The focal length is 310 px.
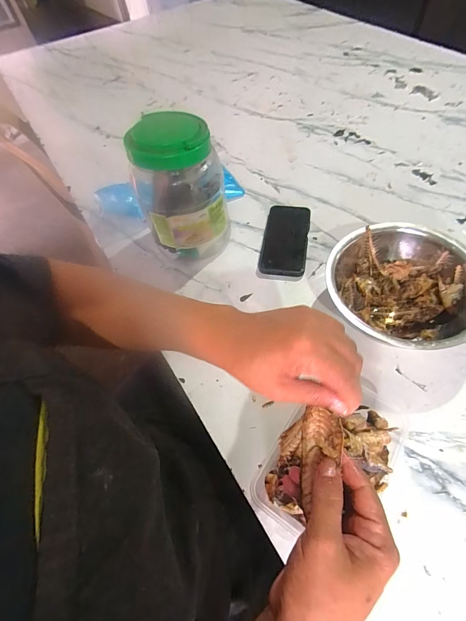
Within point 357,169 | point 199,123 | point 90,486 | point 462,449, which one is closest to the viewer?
point 90,486

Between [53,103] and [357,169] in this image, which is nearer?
[357,169]

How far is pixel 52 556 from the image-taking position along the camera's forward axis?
0.148 meters

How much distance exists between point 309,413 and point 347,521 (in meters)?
0.079

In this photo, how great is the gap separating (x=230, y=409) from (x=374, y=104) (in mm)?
894

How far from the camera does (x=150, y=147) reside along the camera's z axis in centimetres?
42.4

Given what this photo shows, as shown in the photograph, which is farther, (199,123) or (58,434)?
(199,123)

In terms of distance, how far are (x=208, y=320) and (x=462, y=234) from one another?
1.776 feet

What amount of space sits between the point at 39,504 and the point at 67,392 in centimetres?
5.9

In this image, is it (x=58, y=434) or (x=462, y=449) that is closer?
(x=58, y=434)

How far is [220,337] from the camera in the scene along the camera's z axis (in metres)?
0.248

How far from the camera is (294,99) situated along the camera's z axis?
0.872m

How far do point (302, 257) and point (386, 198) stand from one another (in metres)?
0.247

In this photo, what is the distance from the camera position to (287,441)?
328mm

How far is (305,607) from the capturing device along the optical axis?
18.2cm

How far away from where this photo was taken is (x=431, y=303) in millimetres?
441

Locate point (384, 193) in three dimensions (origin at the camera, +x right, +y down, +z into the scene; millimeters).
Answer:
(312, -241, 619)

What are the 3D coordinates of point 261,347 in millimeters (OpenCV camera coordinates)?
(22, 27, 224)

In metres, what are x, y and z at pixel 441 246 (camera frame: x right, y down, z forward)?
(0.317, -0.097, 0.449)

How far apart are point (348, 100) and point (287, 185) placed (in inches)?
16.64

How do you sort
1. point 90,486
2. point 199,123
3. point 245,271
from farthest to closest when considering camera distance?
point 245,271 → point 199,123 → point 90,486

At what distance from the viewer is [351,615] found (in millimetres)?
178

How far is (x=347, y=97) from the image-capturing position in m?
0.862
